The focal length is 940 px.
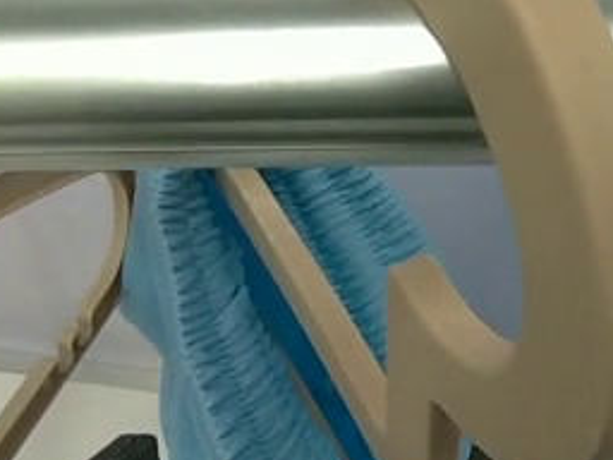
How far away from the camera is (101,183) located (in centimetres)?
56.6

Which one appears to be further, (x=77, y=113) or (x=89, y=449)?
(x=89, y=449)

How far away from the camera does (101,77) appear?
0.098 meters

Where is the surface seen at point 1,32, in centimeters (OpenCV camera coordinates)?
(-3.1, -2.0, 10.0)

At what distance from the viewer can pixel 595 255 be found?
7.9 cm

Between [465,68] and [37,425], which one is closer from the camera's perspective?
[465,68]

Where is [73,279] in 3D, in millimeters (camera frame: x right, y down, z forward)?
(-160, 35, 646)

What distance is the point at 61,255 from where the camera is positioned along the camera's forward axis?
2.056 ft

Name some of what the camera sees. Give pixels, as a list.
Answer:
- wooden hanger (551, 106)

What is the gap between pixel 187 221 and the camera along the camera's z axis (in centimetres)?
23.7

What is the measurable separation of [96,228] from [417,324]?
1.615 ft

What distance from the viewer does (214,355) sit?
23.1 centimetres

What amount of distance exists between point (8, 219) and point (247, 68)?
1.785ft

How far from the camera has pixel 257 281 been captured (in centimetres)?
23.8

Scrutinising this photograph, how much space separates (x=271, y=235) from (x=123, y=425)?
0.496 meters

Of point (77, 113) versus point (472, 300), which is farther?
point (472, 300)

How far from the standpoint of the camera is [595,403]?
0.087 m

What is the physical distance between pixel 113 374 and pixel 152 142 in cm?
63.1
